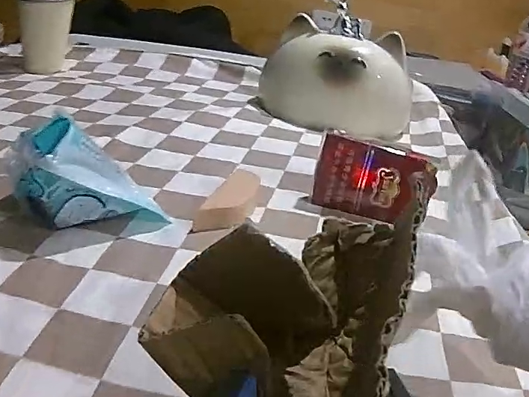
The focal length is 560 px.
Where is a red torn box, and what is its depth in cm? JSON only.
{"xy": [370, 179], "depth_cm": 40.2}
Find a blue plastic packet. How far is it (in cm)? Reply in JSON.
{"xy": [70, 179], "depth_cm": 28.4}
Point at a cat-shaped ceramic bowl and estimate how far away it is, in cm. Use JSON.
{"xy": [336, 82], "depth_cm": 57.8}
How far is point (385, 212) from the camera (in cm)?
40.5
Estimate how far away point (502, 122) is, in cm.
119.8
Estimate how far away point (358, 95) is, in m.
0.582
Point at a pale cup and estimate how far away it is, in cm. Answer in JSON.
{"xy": [46, 31], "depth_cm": 62.0}
